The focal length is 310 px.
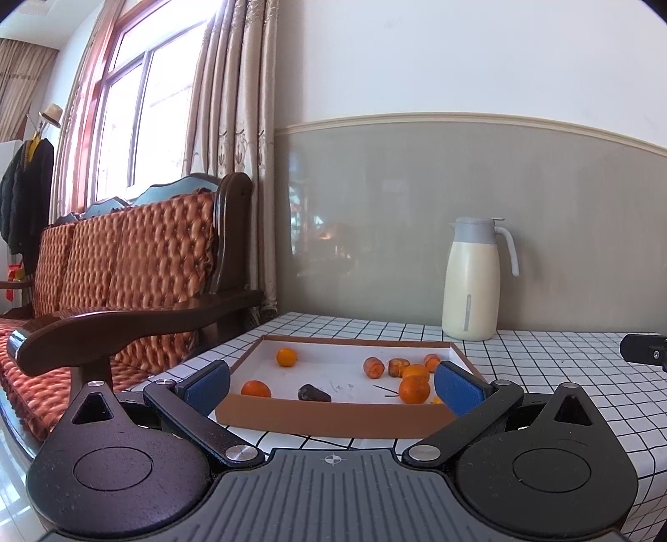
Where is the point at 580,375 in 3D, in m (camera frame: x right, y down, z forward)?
(0.443, 0.157, 0.412)

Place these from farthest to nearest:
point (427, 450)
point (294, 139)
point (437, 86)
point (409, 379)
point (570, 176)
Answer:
point (294, 139), point (437, 86), point (570, 176), point (409, 379), point (427, 450)

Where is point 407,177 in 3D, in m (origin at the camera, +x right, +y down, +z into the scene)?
(0.198, -0.293, 0.778)

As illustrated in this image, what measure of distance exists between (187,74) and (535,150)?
1.456 metres

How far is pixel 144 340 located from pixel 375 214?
2.499 ft

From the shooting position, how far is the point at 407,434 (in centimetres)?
31.3

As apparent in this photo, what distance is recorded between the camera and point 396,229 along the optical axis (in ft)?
2.652

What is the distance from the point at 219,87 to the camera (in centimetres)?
83.4

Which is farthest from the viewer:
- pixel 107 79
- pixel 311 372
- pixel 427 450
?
pixel 107 79

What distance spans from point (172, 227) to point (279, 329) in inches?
17.99

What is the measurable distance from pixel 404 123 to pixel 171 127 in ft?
3.496

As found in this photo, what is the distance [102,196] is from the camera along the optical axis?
1495mm

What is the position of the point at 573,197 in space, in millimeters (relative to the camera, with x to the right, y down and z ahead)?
(639, -241, 623)

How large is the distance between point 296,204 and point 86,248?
952 millimetres

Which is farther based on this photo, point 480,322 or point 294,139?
point 294,139

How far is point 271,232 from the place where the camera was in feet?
2.924

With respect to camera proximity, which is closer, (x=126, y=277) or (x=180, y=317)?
(x=180, y=317)

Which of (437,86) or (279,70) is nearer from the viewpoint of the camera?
(437,86)

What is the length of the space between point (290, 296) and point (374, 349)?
47.6 centimetres

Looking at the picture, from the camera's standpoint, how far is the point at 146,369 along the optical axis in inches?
31.51

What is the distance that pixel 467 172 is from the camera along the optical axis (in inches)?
28.39

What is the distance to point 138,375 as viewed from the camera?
74.5cm

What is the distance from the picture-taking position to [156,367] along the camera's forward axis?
2.564ft
